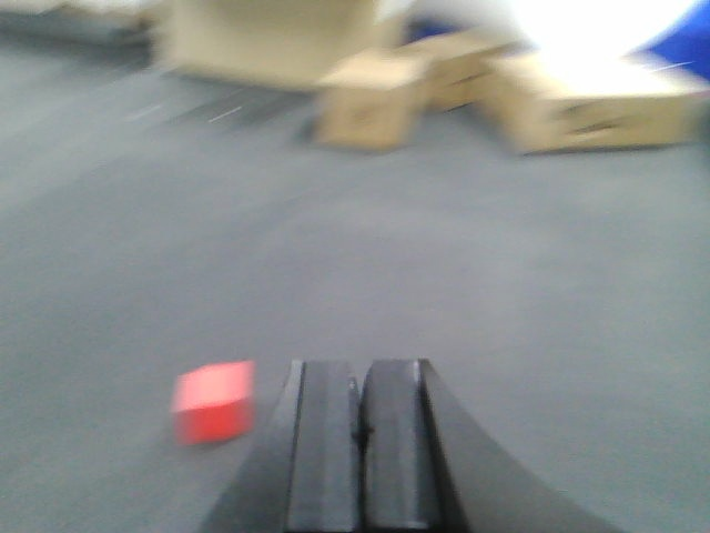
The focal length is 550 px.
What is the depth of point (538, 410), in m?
0.413
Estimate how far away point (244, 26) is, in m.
0.996
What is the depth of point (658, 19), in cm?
109.9
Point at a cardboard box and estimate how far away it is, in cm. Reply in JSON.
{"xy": [371, 97], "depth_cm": 76.7}
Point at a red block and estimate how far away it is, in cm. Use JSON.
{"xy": [213, 405], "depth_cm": 36.7}
